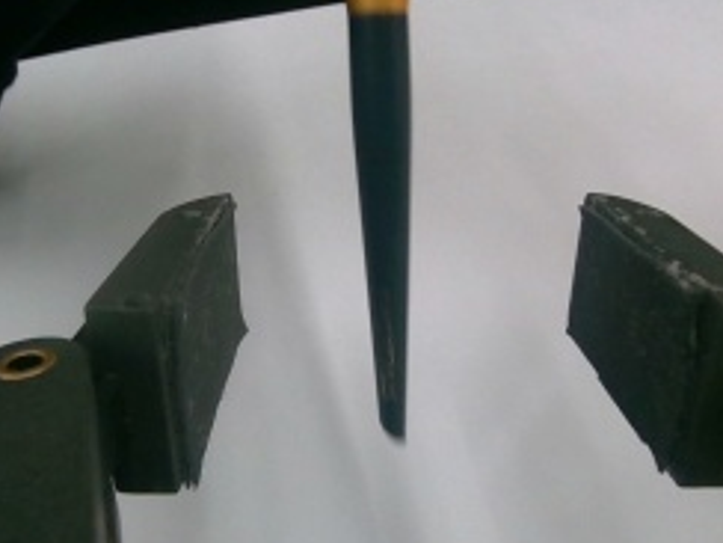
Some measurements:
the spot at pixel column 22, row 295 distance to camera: 27.2 centimeters
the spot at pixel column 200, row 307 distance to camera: 8.5 centimeters
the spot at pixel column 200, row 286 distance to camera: 8.6 centimeters
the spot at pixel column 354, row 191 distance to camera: 29.7 centimeters
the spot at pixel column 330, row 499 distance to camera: 20.0 centimeters
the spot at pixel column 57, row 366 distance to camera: 7.1 centimeters
